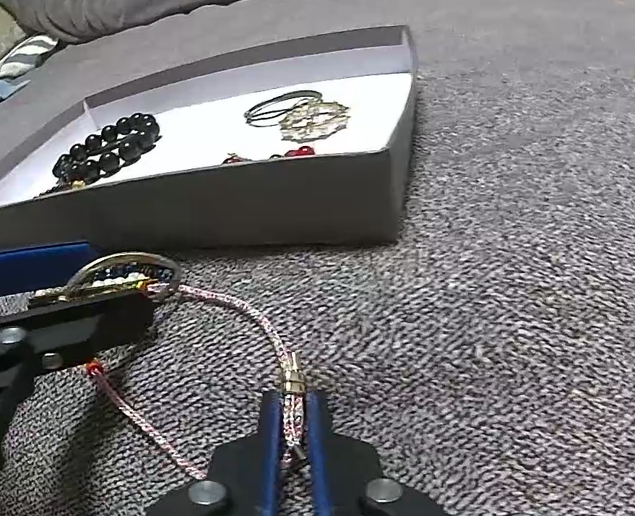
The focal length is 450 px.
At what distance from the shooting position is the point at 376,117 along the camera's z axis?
23.7cm

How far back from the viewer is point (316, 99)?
11.06 inches

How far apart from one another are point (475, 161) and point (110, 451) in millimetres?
183

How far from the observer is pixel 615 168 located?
6.45 inches

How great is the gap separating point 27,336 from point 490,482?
124 millimetres

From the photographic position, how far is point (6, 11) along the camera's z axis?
913mm

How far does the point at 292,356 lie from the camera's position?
0.13m

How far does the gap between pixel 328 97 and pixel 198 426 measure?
8.74 inches

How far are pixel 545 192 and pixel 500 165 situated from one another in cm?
2.8

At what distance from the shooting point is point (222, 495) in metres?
0.07

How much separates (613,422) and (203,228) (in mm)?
154

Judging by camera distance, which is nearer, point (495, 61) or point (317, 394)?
point (317, 394)

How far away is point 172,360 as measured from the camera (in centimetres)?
13.6

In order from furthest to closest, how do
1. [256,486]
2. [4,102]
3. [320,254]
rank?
[4,102] > [320,254] > [256,486]

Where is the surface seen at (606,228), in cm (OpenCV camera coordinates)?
(10.5, -1.3, 13.6)

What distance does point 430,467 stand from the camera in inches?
4.03

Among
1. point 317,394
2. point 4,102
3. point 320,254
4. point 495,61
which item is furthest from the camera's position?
point 4,102

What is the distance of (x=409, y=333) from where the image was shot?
12.5cm

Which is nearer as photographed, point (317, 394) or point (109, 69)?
point (317, 394)

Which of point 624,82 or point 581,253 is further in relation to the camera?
point 624,82

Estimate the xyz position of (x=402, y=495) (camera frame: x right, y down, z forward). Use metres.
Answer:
(0.017, 0.044, 0.075)

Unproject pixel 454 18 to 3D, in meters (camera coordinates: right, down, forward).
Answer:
(0.146, -0.254, 0.405)

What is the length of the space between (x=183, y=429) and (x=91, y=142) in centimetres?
27.8
